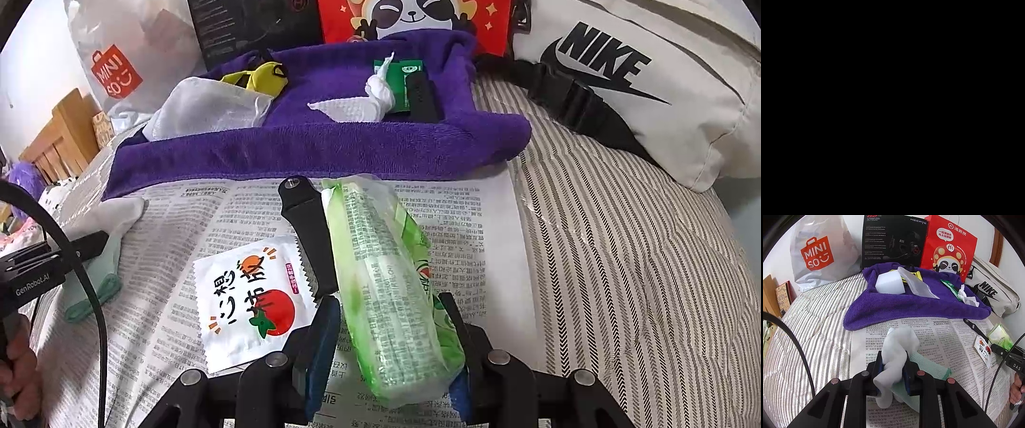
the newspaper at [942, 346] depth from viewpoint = 14cm
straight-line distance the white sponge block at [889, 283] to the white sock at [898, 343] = 11cm
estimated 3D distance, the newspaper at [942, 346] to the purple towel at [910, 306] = 8cm
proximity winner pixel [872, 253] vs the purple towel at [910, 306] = the purple towel at [910, 306]
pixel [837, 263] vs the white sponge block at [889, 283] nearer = the white sponge block at [889, 283]
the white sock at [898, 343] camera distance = 11cm
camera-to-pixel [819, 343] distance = 13cm
